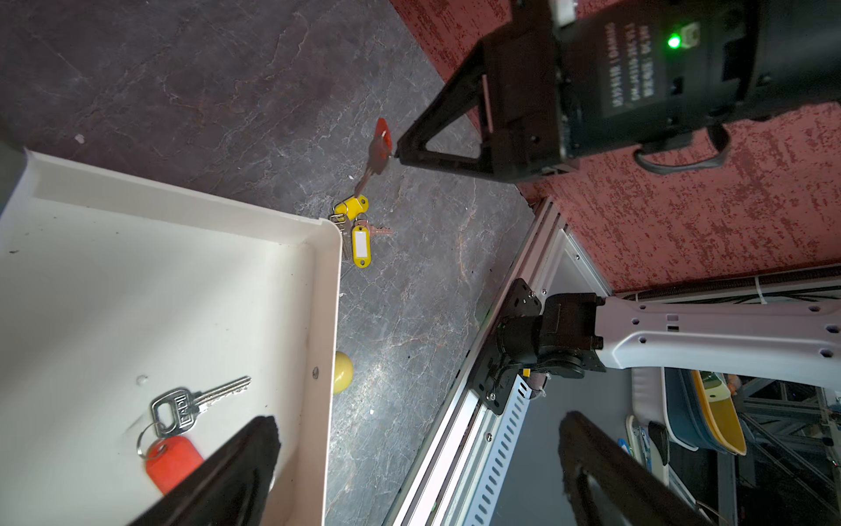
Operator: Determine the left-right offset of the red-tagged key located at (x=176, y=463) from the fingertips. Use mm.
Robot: 144 to the left
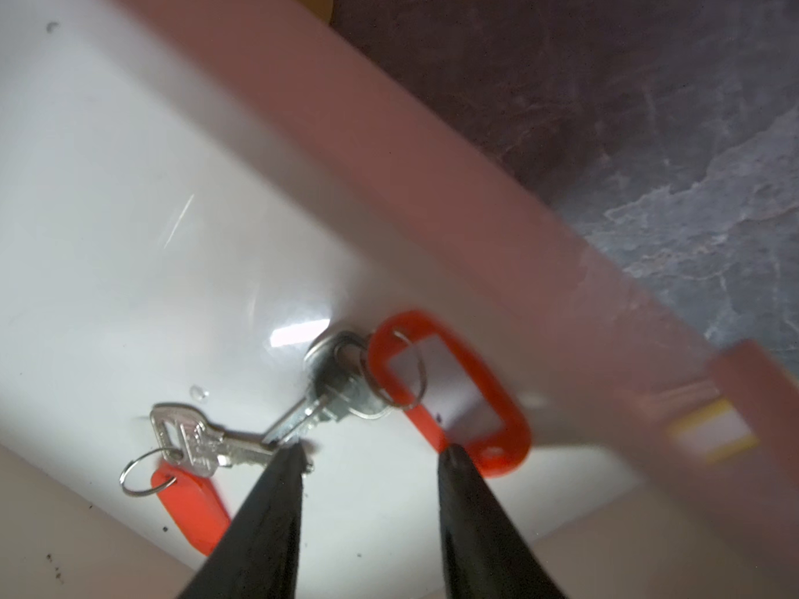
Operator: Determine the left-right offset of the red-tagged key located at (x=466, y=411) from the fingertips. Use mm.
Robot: 23 to the right
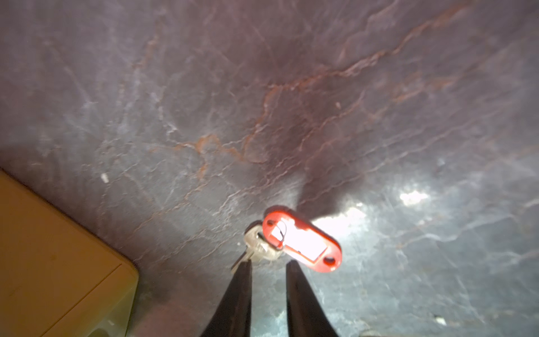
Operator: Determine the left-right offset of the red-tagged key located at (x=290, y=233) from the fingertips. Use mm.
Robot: 14 to the right
